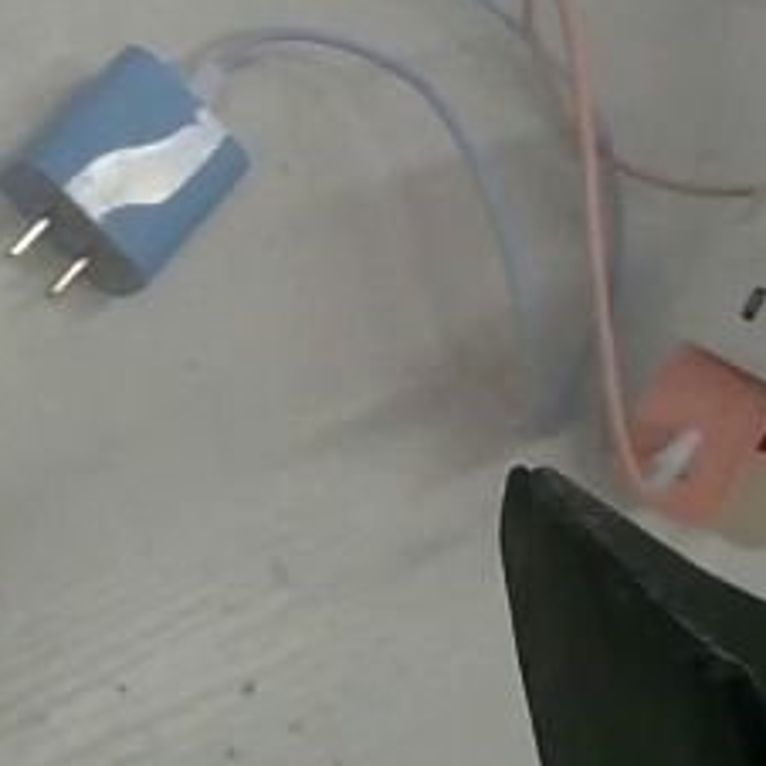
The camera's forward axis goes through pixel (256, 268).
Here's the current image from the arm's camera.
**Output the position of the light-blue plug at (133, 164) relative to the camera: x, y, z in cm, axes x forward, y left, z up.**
(30.4, 2.8, 2.4)

